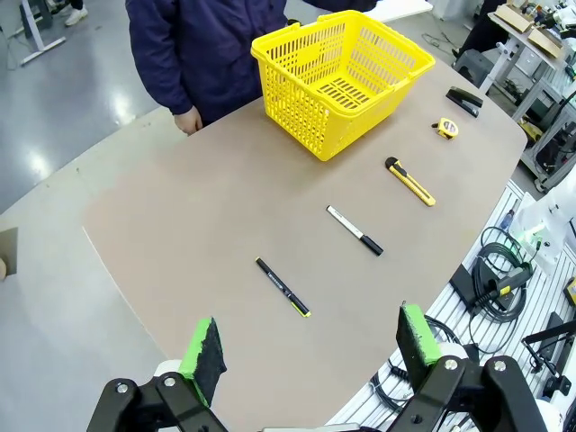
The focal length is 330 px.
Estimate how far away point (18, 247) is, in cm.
132.2
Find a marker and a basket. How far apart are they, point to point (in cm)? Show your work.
Marker: pixel (361, 236), depth ≈ 60.7 cm
Basket: pixel (338, 72), depth ≈ 81.6 cm
Gap in the image plane ≈ 43.0 cm
Depth gap = 81.6 - 60.7 = 20.9 cm
Distance = sqrt(gap in the image plane^2 + depth gap^2) = sqrt(43.0^2 + 20.9^2) = 47.8 cm
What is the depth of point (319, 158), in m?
0.674
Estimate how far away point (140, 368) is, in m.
1.182
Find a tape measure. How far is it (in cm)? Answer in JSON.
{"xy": [446, 128], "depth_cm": 78.0}
